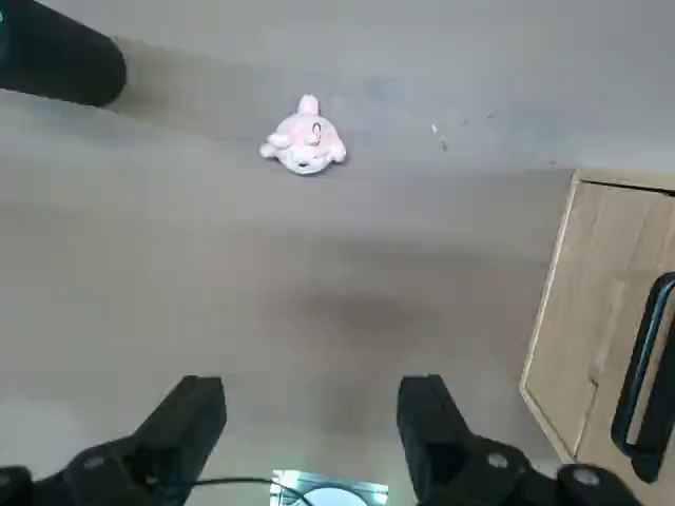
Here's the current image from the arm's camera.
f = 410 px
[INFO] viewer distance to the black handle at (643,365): 332 mm.
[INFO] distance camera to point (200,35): 531 mm.
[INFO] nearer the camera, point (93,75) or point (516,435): Point (93,75).
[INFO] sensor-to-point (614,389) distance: 406 mm.
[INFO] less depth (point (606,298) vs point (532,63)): Point (606,298).
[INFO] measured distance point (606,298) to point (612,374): 80 mm.
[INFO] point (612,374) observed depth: 413 mm.
